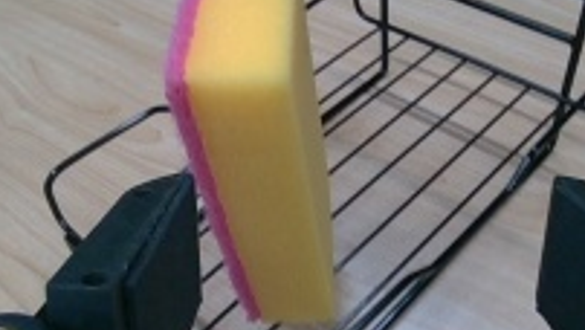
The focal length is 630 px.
Camera-to-point (360,241) range, in centimeters? Just the number.
Answer: 28.2
How far is point (117,319) from where the picture was taken, in centimeters? Just the number.
Answer: 7.1
Need depth of point (421,73) from the camera. Measure in centimeters. Just the number.
Answer: 36.0
Point (464,62) or point (571,41), farther from camera?
Answer: point (464,62)
Which one is closer to the lens, point (569,189) or point (4,1), in this image?
Answer: point (569,189)
